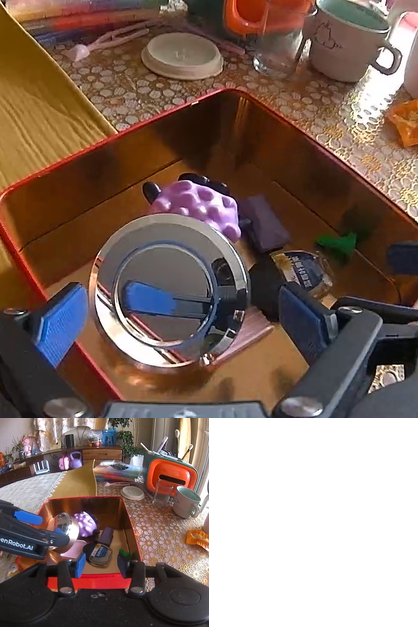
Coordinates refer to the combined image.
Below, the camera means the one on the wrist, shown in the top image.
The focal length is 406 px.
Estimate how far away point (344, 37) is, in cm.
36.3
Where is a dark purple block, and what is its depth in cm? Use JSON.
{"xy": [266, 222], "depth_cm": 24.6}
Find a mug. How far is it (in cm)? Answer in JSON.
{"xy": [347, 41], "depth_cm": 36.5}
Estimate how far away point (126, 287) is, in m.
0.142
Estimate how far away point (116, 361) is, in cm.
20.2
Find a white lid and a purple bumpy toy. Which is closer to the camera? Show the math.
White lid: at (183, 55), depth ≈ 39.7 cm
Purple bumpy toy: at (199, 206), depth ≈ 20.7 cm
Compare the depths: 20.7 < 39.7
Closer to the camera: purple bumpy toy
